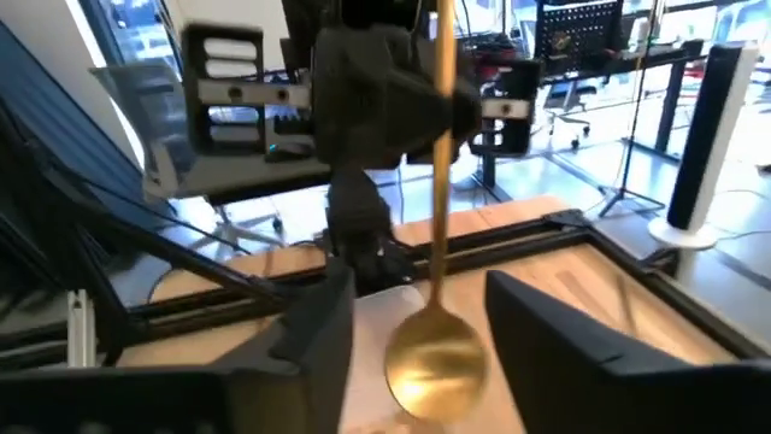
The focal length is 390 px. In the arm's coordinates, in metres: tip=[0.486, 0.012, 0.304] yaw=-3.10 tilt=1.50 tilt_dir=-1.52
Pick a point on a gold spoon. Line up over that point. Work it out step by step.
Gold spoon: pixel (435, 350)
Spot straight below the gripper: (447, 419)
Gap right in the image ~ -0.001 m
Gap up in the image ~ 0.017 m
Image right, in the arm's axes = (cos(yaw), sin(yaw)) = (cos(-3.10), sin(-3.10)) = (-0.999, -0.042)
Image up, in the arm's axes = (-sin(yaw), cos(yaw)) = (0.042, -0.999)
Move = gap right * image right + gap up * image up = -0.001 * (-0.999, -0.042) + 0.017 * (0.042, -0.999) = (0.002, -0.017) m
Target = tip + move = (0.486, 0.012) + (0.002, -0.017) = (0.488, -0.005) m
Distance to move = sqrt(0.002**2 + (-0.017)**2) = 0.017 m
Lined up before the move (within 0.02 m)? 0.017 < 0.02, so yes
